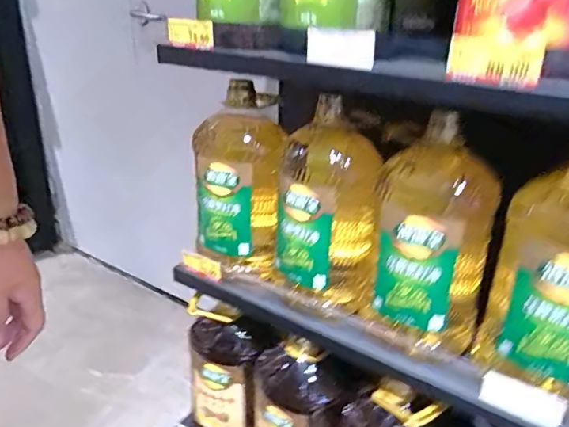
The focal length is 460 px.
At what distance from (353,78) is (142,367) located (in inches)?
44.39

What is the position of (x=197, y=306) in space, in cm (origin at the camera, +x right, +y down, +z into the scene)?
(-16.0, 17.2, 87.5)

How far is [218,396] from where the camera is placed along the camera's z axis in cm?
91.8

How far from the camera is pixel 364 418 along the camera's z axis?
29.52 inches

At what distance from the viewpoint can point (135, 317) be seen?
1604 mm

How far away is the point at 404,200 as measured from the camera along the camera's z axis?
0.68 meters

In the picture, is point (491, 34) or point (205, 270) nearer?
point (491, 34)

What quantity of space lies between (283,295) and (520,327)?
35.9 cm

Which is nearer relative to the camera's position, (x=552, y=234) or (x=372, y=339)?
(x=552, y=234)

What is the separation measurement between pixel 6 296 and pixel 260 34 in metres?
0.45

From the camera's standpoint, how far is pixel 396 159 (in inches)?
25.65

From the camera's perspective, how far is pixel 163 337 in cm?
149.2

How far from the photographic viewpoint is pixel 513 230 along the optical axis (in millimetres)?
570

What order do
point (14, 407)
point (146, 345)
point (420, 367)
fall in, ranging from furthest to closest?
1. point (146, 345)
2. point (14, 407)
3. point (420, 367)

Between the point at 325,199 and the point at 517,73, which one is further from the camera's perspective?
the point at 325,199

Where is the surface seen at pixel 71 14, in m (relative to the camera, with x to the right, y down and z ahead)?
(-0.822, -0.771, 1.842)

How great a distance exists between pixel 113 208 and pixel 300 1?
1.64 m

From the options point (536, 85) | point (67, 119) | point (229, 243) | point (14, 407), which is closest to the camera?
point (536, 85)

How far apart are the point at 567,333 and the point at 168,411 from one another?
102.3cm

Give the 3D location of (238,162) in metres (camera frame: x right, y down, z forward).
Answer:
(-0.073, -0.083, 0.759)

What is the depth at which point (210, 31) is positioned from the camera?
685mm

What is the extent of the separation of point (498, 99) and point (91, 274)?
1.71 meters

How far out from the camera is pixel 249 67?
678mm
